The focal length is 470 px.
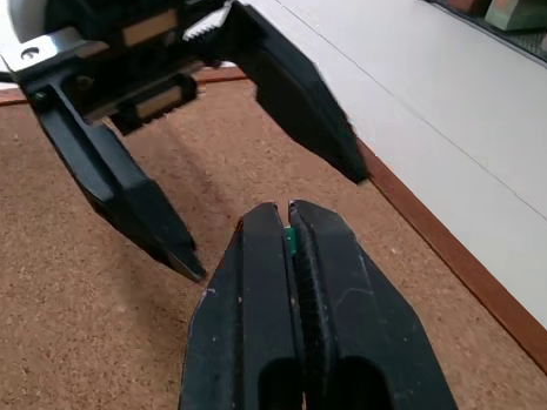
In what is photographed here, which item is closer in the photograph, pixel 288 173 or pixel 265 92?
pixel 265 92

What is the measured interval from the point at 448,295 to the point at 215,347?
19.4cm

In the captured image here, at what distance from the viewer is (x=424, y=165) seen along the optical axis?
1.025 feet

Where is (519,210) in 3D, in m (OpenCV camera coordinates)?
(0.149, 0.003, 0.292)

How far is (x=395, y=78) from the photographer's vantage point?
1.307 ft

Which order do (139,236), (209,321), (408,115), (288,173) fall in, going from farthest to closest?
(408,115) > (288,173) > (139,236) > (209,321)

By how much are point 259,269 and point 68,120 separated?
3.51 inches

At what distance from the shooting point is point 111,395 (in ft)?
0.55

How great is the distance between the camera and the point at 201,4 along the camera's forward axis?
147 millimetres

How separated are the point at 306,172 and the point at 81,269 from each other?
0.14 m

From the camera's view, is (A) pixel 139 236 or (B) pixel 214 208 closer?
(A) pixel 139 236

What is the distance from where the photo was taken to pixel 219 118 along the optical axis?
31.1 cm

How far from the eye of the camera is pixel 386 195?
278mm

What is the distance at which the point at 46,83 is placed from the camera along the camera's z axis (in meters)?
0.13

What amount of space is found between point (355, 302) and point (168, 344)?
13.8 centimetres

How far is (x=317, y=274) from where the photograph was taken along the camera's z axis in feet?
0.24

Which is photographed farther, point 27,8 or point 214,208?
point 214,208

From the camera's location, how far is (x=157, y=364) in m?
0.18

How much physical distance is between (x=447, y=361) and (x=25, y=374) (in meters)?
0.17

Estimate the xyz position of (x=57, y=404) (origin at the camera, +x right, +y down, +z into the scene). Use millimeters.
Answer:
(-77, 71, 163)

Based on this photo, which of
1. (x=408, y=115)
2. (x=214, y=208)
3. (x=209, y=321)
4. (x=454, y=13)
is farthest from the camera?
(x=454, y=13)

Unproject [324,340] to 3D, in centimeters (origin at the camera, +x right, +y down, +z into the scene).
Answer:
(0.7, 1.8, 6.4)

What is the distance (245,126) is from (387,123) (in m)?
0.11
